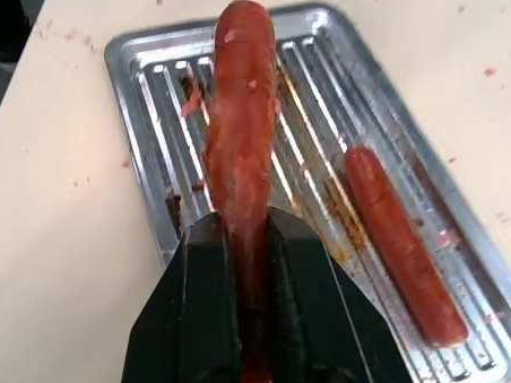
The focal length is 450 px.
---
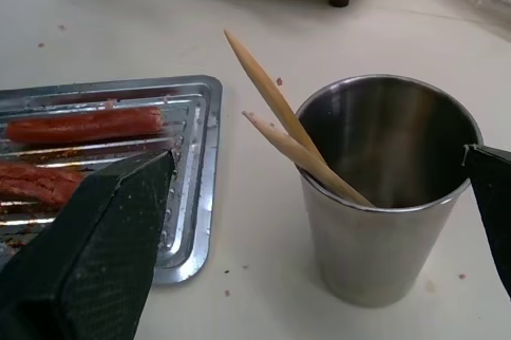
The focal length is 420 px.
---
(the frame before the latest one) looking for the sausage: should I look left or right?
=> right
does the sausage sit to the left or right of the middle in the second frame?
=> left
